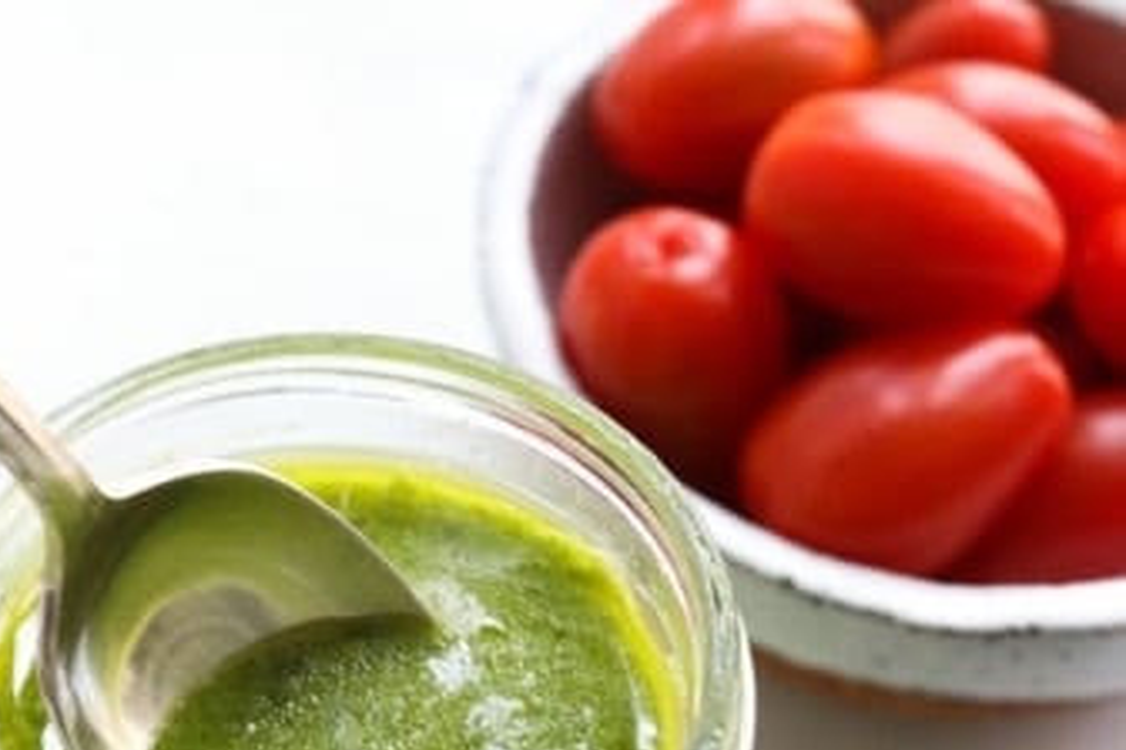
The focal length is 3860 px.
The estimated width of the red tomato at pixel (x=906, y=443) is 25 mm.
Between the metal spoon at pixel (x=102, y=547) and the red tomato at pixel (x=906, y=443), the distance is 103 mm.
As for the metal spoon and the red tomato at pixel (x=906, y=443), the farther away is the red tomato.
